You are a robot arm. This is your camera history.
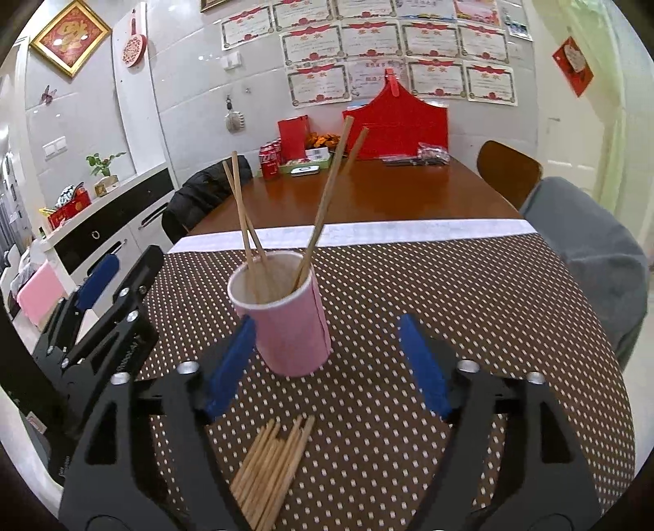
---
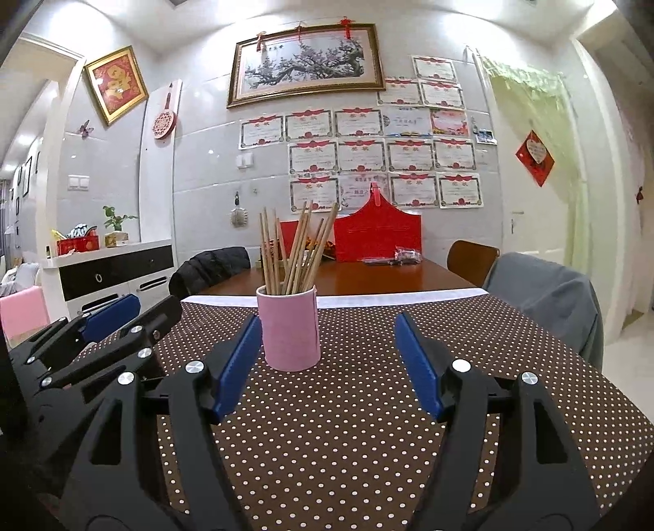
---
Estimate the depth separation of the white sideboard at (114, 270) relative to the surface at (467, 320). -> 51.9 cm
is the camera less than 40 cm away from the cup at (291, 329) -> yes
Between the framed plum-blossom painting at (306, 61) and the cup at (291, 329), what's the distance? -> 156.4 cm
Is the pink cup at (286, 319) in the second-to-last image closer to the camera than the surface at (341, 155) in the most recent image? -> yes
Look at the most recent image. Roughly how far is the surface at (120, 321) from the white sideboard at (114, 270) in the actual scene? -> 122.6 cm
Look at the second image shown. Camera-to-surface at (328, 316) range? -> 49.6 cm
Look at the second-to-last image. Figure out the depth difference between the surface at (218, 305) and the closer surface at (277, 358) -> 12.4 cm
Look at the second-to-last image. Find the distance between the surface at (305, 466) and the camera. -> 15.9 cm
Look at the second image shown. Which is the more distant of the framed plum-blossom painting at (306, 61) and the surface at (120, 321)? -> the framed plum-blossom painting at (306, 61)
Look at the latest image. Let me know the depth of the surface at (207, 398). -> 6.2 cm
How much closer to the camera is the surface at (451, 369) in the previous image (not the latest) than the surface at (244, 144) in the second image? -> 126.1 cm
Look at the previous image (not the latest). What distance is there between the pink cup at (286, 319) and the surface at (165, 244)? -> 138.3 cm
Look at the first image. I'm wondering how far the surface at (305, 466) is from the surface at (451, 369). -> 18.3 cm
